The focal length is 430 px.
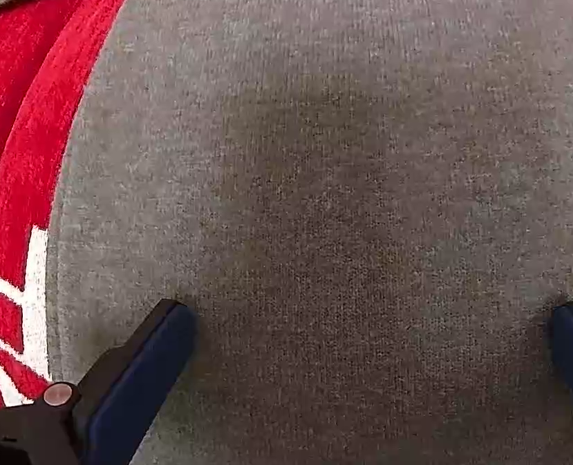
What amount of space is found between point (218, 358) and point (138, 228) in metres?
0.046

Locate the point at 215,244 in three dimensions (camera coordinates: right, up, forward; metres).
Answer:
(-0.021, -0.004, 0.122)

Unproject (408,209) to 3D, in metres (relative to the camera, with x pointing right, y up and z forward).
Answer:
(0.033, 0.006, 0.114)

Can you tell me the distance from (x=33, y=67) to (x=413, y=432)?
0.244 metres

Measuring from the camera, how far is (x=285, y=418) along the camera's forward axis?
0.367 feet

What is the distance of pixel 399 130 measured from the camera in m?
0.119

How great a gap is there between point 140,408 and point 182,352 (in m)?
0.024

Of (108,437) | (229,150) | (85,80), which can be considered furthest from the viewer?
(85,80)

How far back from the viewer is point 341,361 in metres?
0.110

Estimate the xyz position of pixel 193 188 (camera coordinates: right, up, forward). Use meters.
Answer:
(-0.028, 0.012, 0.127)

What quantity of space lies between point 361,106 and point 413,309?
61 mm

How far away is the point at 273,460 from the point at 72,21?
22.2 centimetres

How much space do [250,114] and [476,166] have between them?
0.070 m

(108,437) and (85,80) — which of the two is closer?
(108,437)

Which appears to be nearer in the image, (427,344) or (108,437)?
(108,437)

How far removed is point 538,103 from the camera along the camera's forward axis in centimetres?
11.1

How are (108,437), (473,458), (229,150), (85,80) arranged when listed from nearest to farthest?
(108,437), (473,458), (229,150), (85,80)

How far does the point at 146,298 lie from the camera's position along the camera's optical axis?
12.4cm

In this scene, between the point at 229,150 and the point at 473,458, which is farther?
the point at 229,150

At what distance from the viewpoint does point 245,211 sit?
12.2cm

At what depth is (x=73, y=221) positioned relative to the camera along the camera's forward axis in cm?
13.4

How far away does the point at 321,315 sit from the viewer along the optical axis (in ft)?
0.372

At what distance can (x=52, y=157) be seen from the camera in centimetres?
15.8
